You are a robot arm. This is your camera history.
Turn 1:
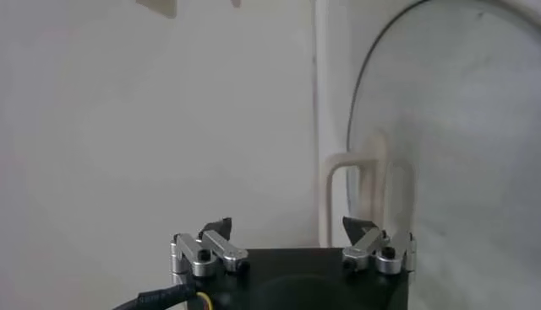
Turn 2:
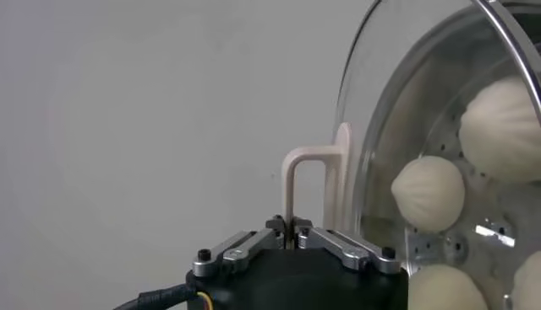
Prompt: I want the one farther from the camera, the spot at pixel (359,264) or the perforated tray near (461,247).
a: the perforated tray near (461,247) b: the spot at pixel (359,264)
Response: a

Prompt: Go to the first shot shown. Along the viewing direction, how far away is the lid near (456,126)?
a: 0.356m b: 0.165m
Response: b

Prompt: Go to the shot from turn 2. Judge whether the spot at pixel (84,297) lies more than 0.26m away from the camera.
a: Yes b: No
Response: a

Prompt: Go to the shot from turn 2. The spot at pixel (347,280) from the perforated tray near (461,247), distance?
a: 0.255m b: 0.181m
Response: b

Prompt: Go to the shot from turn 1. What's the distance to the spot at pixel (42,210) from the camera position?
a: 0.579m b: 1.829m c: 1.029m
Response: a

